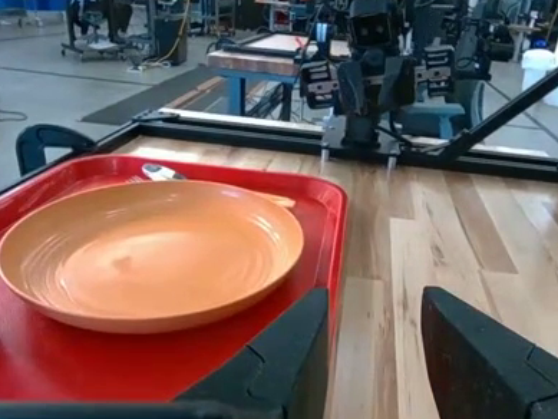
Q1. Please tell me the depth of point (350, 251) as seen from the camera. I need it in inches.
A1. 19.1in

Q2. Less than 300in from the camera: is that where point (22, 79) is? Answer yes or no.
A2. yes

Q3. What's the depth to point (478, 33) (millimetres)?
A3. 1698mm

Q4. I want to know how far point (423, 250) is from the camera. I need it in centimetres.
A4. 49.1cm

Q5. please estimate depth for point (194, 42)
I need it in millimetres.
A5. 5198mm

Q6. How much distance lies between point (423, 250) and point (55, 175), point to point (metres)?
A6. 0.434m

